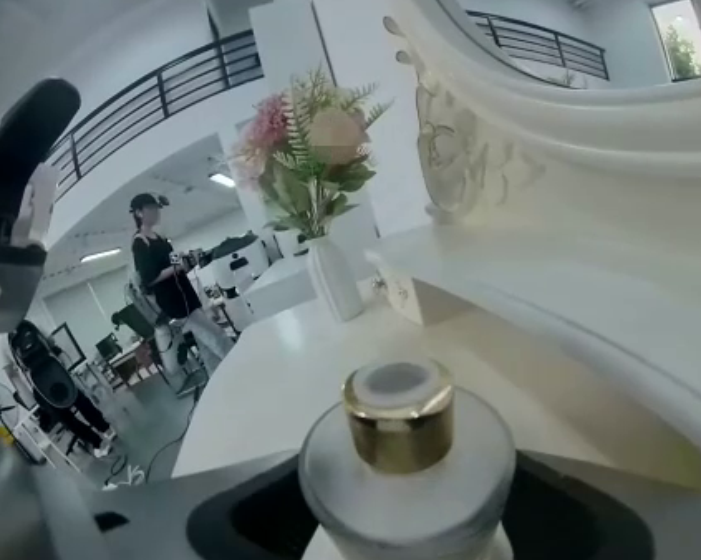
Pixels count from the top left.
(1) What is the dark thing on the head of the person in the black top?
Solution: A cap
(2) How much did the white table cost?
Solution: Can't tell from the photo
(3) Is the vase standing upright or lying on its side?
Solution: Standing upright
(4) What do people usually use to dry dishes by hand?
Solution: A dish towel
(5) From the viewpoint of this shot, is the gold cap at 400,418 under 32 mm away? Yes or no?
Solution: No.
